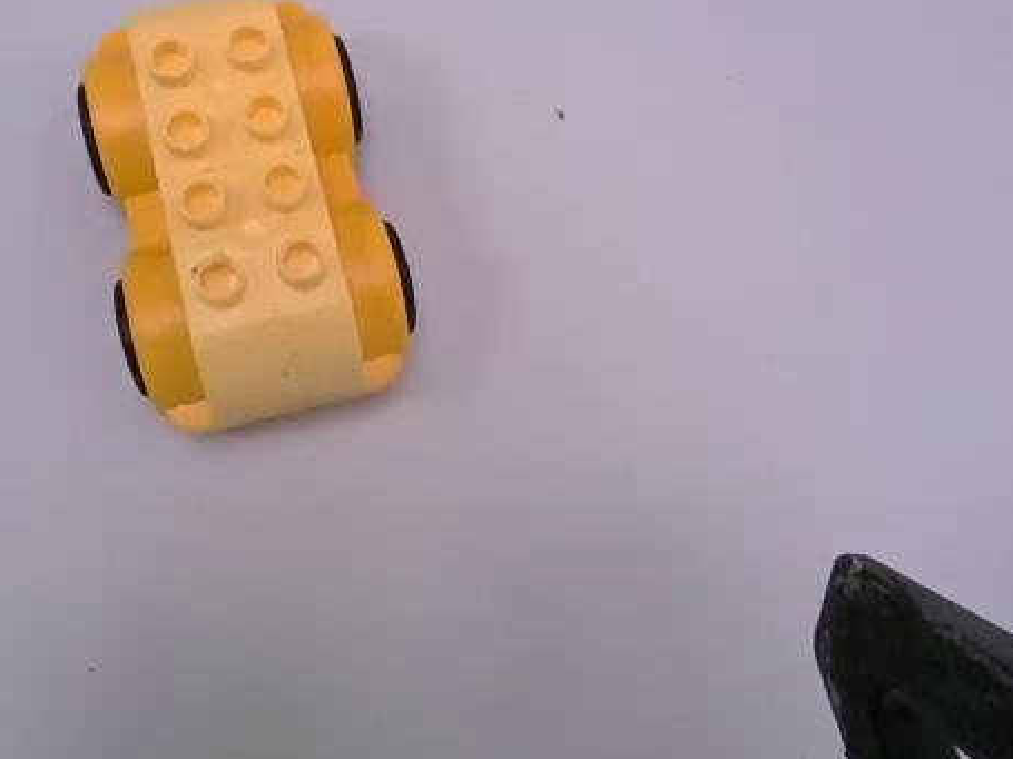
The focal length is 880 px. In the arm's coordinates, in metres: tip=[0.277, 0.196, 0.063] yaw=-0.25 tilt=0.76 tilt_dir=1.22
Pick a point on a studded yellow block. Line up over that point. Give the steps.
Studded yellow block: at (266, 306)
Going straight down, the gripper lands at: (357, 588)
Error right in the picture ≈ -0.019 m
Error up in the picture ≈ 0.053 m
Picture right, in the arm's axes = (cos(yaw), sin(yaw)) = (cos(-0.25), sin(-0.25)) = (0.969, -0.247)
Picture up, in the arm's axes = (-sin(yaw), cos(yaw)) = (0.247, 0.969)
Move = error right × picture right + error up × picture up = -0.019 × (0.969, -0.247) + 0.053 × (0.247, 0.969) = (-0.005, 0.056) m
Target = tip + move = (0.277, 0.196) + (-0.005, 0.056) = (0.272, 0.252) m
Length of the move = √((-0.005)² + 0.056²) = 0.056 m
Lined up before moving (within 0.02 m)? 0.056 ≥ 0.02, so no
